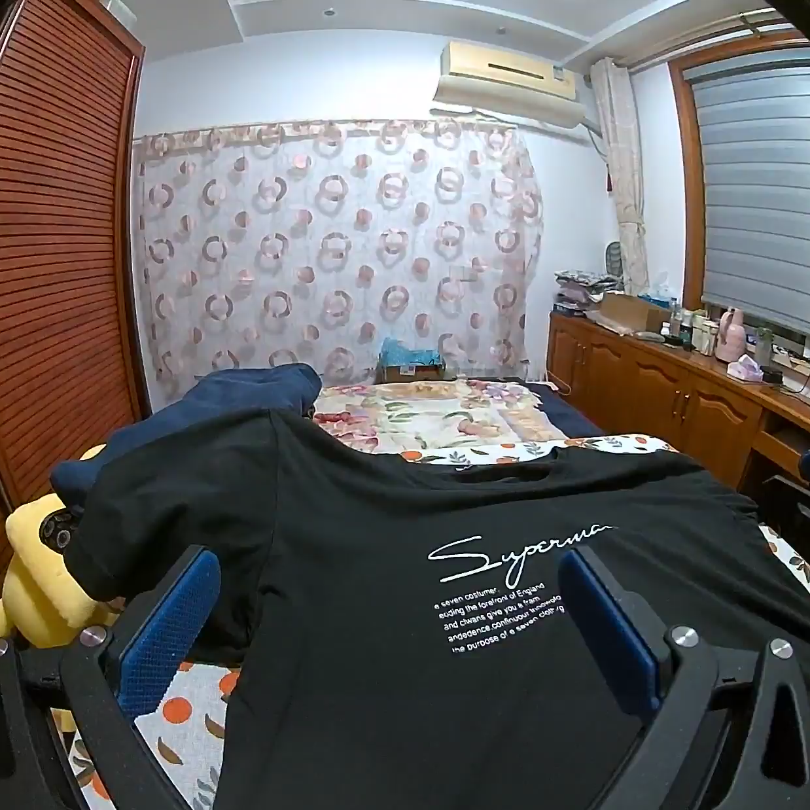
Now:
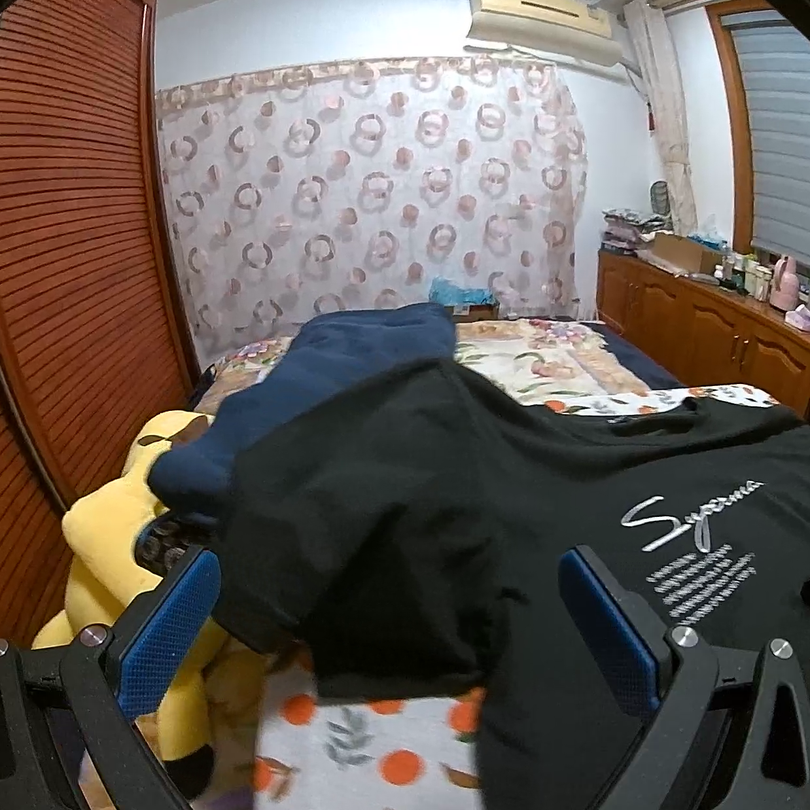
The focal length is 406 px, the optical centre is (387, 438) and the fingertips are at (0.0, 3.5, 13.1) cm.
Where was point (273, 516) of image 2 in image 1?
[110, 507]
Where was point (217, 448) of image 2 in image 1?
[98, 463]
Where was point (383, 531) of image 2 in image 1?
[173, 523]
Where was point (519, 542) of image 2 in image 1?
[302, 557]
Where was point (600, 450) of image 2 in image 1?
[429, 492]
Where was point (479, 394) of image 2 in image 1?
[310, 440]
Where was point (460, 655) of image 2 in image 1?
[231, 632]
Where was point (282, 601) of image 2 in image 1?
[105, 561]
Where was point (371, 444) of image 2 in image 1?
[192, 468]
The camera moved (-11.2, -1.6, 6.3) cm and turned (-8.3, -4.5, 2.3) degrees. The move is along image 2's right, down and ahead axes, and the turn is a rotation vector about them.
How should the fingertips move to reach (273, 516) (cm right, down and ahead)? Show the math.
In image 1: (110, 507)
Lens distortion: too large to triangulate
Depth by eye ≈ 17.8 cm
Right of the camera ≈ -5.2 cm
Down from the camera ≈ 3.5 cm
Offset = (right, down, depth) - fingertips = (-5.2, 3.5, 17.8) - (0.0, 3.5, 13.1) = (-5.2, 0.0, 4.7) cm
Would the fingertips close on that exact spot? no
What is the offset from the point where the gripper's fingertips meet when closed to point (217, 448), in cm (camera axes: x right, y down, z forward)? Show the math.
In image 1: (98, 463)
Lens distortion: too large to triangulate
Depth by eye ≈ 21.4 cm
Right of the camera ≈ -9.6 cm
Down from the camera ≈ 0.6 cm
Offset = (right, down, depth) - fingertips = (-9.6, 0.6, 21.4) - (0.0, 3.5, 13.1) = (-9.6, -2.9, 8.3) cm
Would the fingertips close on that exact spot? no
